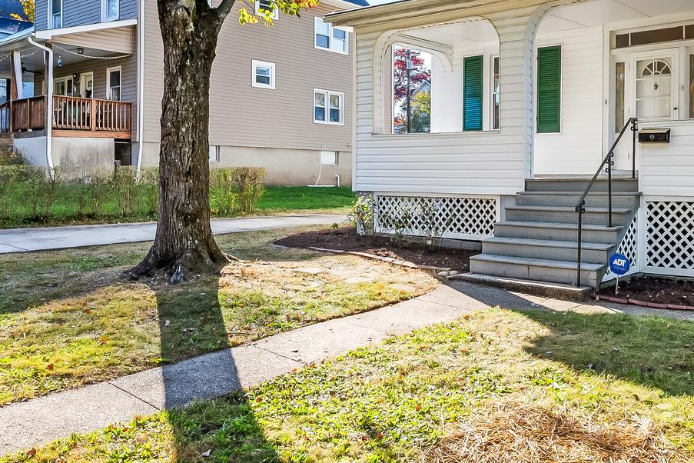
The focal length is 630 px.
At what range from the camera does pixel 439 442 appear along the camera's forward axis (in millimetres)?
3695

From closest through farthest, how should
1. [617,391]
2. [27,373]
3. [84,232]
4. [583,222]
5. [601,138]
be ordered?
[617,391] → [27,373] → [583,222] → [601,138] → [84,232]

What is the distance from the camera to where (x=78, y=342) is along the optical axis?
6066 mm

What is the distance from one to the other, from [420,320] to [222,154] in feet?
60.0

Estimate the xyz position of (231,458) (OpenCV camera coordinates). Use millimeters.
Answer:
(-509, 1130, 3782)

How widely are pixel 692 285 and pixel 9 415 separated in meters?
6.91

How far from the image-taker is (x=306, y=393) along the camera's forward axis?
4.66 m

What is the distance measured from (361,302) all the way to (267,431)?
10.3ft

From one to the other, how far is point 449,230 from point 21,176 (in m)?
9.68

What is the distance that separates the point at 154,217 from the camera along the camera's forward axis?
16658 millimetres

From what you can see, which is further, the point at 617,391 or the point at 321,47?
the point at 321,47

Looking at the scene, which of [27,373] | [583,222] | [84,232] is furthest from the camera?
[84,232]

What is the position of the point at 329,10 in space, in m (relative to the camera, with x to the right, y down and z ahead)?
(-0.58, -8.61, 24.41)

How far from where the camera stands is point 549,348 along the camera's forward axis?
5.31 metres

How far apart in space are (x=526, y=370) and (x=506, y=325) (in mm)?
1312

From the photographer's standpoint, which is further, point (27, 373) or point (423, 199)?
point (423, 199)

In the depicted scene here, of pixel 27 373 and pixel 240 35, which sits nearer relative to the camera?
pixel 27 373

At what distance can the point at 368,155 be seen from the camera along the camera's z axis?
11.8 meters

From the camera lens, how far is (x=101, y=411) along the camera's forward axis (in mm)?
4604

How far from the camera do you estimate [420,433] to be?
384 cm

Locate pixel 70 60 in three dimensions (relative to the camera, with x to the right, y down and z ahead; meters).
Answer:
(-9.24, -6.28, 24.92)

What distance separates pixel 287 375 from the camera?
5.04 metres

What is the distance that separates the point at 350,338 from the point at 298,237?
673 centimetres
